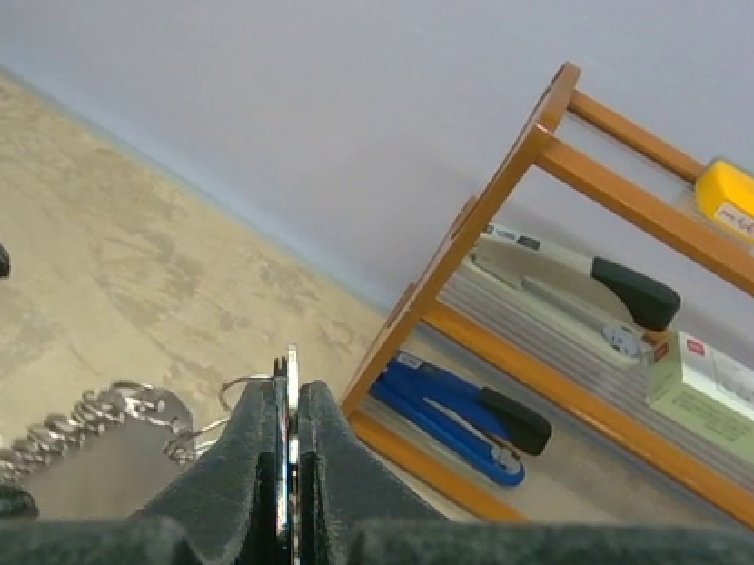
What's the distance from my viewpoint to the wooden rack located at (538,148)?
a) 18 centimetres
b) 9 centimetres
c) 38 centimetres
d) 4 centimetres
c
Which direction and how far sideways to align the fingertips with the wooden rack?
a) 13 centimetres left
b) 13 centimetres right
b
